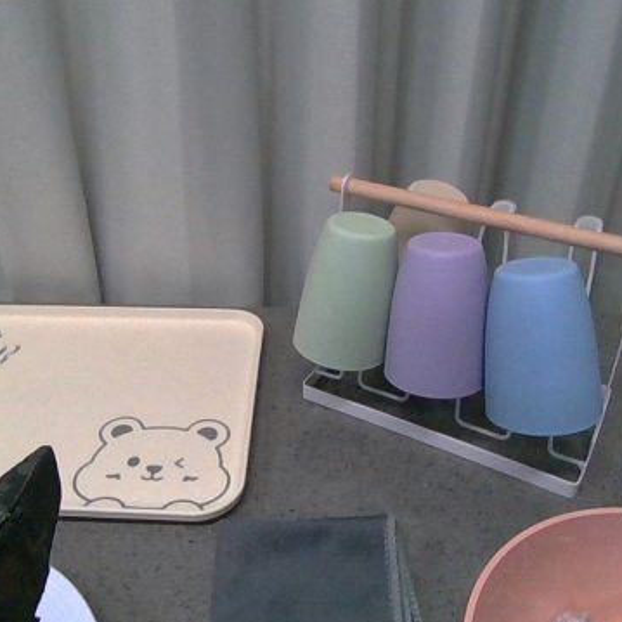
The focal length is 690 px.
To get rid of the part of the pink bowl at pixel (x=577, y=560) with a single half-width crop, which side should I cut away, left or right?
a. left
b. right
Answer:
b. right
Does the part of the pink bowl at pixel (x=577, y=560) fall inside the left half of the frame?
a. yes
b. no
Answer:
b. no
